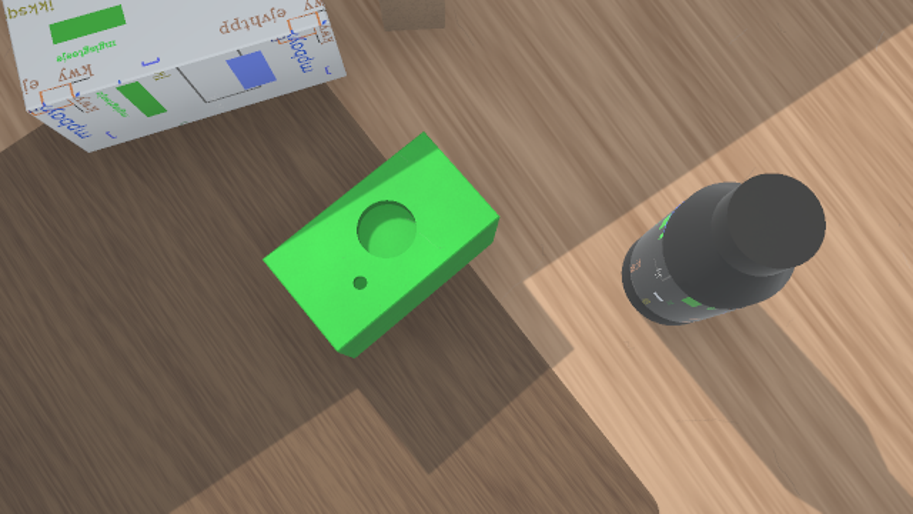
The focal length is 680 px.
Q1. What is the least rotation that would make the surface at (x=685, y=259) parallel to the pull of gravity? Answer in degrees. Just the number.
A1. 24

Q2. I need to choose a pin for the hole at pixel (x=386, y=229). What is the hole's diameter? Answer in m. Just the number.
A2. 0.02

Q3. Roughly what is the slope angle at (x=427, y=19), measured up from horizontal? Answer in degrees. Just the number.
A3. 90

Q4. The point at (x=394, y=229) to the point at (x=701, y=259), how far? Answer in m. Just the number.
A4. 0.11

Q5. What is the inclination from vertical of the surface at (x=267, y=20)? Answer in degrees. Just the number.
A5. 90

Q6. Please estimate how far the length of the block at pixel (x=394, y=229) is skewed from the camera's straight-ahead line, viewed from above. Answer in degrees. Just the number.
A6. 47

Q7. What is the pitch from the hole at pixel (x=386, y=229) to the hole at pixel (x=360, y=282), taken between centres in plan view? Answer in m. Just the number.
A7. 0.02

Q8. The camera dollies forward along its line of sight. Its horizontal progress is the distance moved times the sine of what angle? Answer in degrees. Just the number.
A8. 11

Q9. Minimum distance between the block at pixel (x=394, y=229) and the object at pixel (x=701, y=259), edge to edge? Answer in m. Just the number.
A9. 0.06

